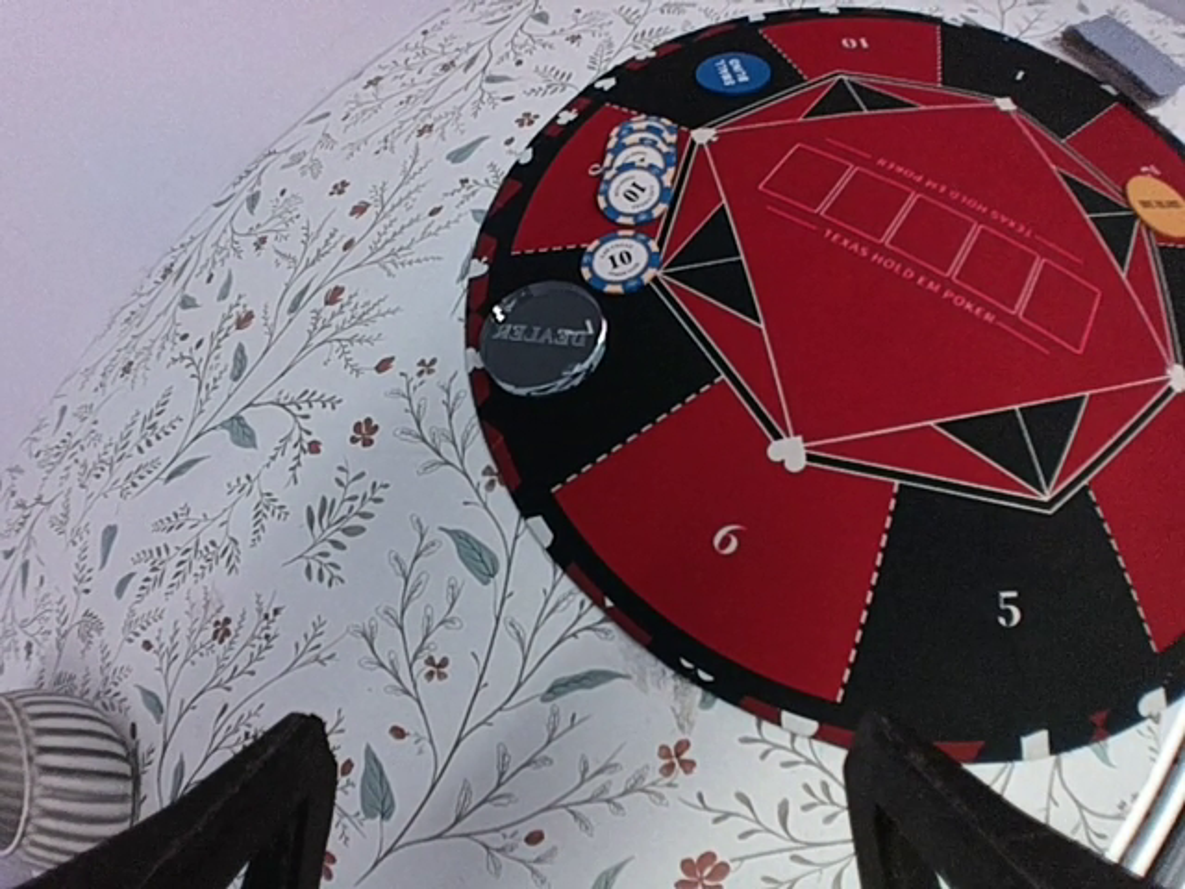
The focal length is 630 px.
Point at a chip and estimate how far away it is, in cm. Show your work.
Position in the image: (619, 263)
Opposite edges: (582, 262), (658, 262)
Apparent span = 658 - 582 = 76 px
Real span: about 3.8 cm
Distance from the camera = focal length * real span / apparent span = 630 * 3.8 / 76 = 31.5 cm
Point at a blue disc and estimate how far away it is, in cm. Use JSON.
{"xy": [730, 73], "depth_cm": 35.5}
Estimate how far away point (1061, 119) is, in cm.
28.7
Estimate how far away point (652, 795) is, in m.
0.204
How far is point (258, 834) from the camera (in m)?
0.068
